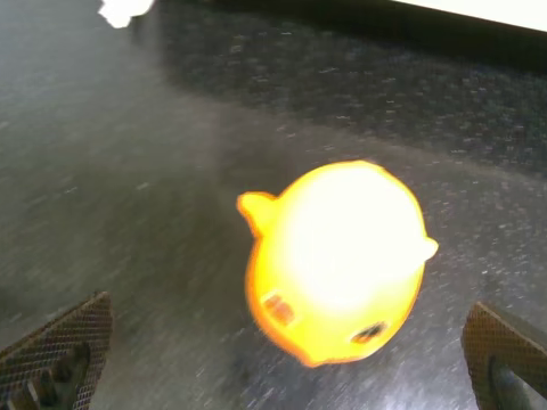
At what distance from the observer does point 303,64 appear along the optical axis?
293mm

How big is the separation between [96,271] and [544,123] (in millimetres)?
331

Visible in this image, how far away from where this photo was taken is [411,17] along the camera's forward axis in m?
0.300

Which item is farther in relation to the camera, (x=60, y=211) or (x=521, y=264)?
(x=60, y=211)

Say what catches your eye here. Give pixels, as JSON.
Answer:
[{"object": "round toy", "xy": [336, 261]}]

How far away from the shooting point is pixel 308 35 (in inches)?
11.85

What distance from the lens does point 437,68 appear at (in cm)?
28.5

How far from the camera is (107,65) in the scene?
303 millimetres

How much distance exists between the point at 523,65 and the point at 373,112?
0.399ft

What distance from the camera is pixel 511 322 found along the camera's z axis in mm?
83

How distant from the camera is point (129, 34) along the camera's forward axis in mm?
312

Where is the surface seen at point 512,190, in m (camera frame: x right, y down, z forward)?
(0.162, -0.010, 0.251)

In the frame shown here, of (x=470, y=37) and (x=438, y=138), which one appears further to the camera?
(x=470, y=37)

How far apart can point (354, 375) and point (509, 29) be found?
0.283m

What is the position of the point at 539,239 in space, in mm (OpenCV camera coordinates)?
(173, 23, 240)

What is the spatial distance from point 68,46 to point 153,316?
24.2 cm

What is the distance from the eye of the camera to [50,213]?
264 mm

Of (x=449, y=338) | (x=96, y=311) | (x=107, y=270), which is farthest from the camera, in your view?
(x=107, y=270)
